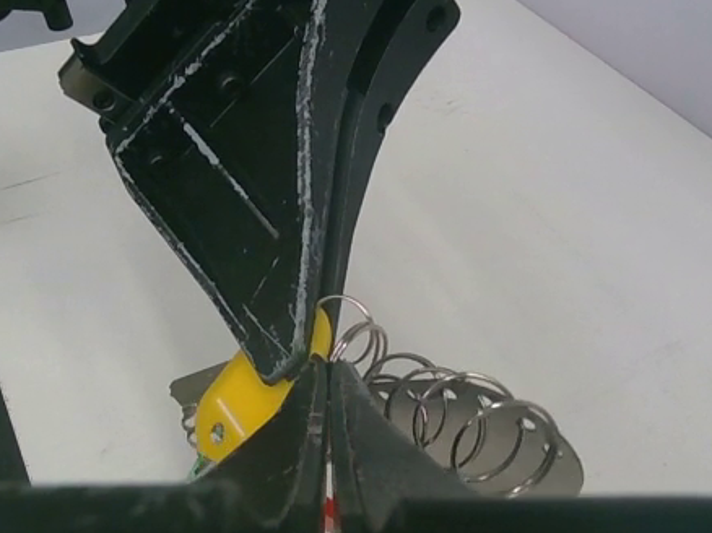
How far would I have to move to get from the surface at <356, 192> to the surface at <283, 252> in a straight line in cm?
3.0
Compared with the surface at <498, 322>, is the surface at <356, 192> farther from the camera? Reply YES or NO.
NO
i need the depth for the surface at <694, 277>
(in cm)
53.6
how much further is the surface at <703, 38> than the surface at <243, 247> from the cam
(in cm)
49.2
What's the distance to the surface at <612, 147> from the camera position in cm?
64.7
